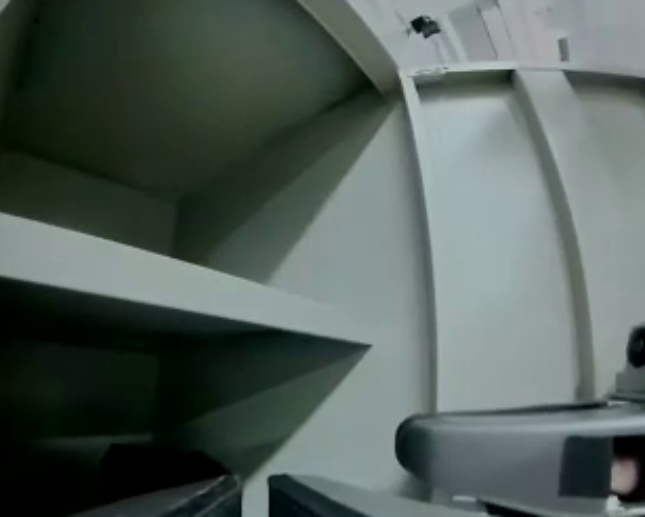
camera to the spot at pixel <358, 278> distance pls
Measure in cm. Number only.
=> 26.7
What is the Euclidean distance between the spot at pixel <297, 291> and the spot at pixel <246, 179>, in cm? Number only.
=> 18.8
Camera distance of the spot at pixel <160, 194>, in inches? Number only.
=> 18.8
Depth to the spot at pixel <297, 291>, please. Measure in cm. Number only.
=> 30.3
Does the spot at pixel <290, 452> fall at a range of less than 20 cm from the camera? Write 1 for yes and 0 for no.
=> 0
